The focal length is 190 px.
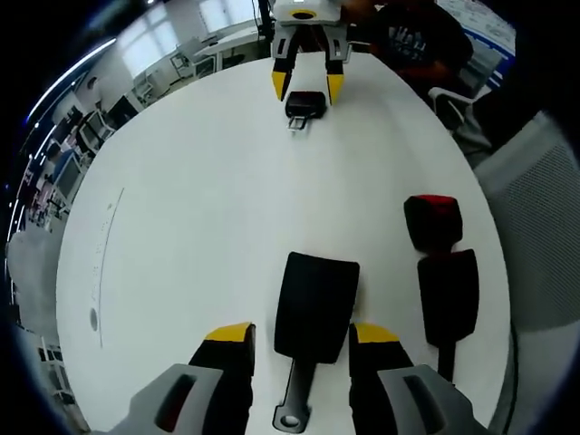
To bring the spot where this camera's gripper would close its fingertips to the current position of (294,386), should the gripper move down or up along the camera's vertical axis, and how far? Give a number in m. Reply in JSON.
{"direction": "down", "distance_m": 0.057}

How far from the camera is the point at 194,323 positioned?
14.2 cm

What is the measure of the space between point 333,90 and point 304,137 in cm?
8.5

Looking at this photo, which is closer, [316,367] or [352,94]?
[316,367]

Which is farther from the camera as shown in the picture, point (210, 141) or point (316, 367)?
point (210, 141)

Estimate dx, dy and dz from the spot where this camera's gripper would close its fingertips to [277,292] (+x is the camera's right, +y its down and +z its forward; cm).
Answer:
(-2.1, -1.0, 3.0)

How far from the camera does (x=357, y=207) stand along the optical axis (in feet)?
0.54

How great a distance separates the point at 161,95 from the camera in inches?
90.52

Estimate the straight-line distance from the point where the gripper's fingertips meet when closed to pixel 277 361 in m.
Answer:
0.05

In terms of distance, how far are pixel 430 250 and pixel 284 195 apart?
0.14 metres

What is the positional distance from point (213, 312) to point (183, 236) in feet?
0.28

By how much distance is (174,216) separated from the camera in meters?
0.19

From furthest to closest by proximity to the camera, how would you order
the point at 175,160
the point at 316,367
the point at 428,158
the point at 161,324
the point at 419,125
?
the point at 175,160
the point at 419,125
the point at 428,158
the point at 161,324
the point at 316,367

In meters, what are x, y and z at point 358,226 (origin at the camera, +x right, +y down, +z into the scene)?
(0.050, -0.004, 0.158)

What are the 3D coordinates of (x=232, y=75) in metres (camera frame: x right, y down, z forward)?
(-0.168, -0.391, 0.341)

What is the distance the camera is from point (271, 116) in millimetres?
231

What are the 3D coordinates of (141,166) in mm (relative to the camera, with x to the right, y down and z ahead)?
(-284, -117, 243)

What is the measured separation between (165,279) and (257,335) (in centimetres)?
11.4

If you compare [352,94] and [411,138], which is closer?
[411,138]

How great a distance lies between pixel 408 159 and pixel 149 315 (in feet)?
1.10

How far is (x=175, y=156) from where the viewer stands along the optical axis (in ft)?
0.76

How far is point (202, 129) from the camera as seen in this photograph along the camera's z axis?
24.6 centimetres

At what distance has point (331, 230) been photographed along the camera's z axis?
0.523 feet

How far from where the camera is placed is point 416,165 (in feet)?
0.58

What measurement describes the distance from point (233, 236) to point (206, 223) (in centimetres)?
3.7

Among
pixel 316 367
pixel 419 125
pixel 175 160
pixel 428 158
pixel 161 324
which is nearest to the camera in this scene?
pixel 316 367

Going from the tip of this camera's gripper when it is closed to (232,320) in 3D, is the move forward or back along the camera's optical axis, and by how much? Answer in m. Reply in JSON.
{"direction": "forward", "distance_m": 0.025}
